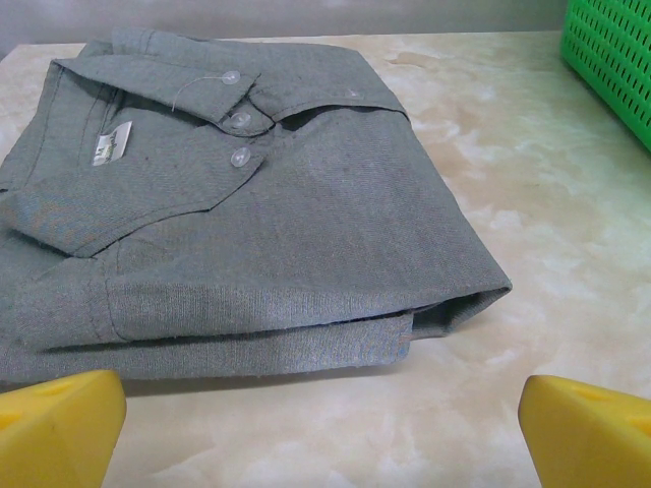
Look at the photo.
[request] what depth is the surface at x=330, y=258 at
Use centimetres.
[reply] 16.5 centimetres.
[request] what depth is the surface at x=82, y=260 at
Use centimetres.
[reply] 16.5 centimetres.
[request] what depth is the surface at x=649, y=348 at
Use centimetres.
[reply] 16.8 centimetres.
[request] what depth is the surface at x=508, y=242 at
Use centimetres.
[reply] 20.9 centimetres.
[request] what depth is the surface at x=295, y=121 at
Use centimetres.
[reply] 22.9 centimetres.
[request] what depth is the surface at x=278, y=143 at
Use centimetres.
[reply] 21.6 centimetres.
